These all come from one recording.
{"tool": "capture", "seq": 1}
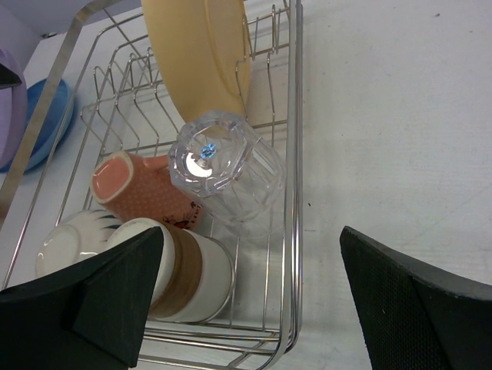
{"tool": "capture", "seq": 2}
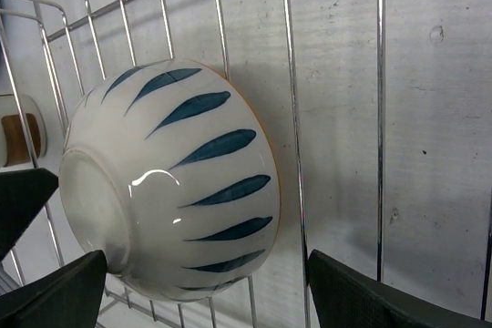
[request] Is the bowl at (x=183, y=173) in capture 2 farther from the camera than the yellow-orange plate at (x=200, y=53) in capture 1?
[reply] no
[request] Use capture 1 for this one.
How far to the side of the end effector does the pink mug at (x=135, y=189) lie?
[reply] left 90 mm
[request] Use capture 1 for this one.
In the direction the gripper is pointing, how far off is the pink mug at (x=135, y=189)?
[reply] around 70 mm
